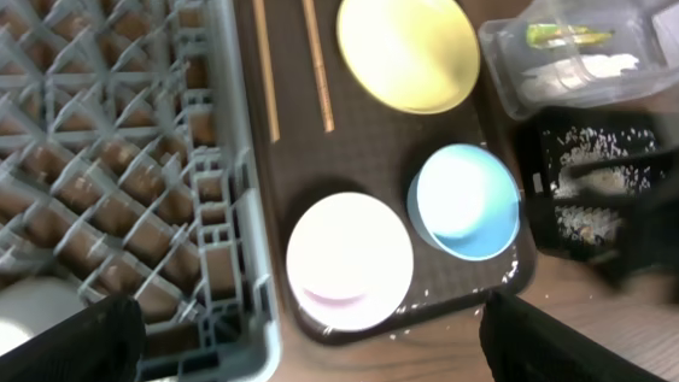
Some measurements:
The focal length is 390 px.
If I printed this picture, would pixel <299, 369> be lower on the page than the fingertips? yes
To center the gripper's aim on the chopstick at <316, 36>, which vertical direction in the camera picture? up
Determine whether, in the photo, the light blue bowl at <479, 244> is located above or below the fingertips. above
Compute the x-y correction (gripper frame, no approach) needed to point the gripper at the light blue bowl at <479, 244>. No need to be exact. 185 mm to the right, 179 mm down
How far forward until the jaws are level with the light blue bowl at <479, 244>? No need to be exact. 273 mm
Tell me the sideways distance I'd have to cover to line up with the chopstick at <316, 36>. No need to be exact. 10 mm to the right
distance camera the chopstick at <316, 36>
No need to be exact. 439 mm
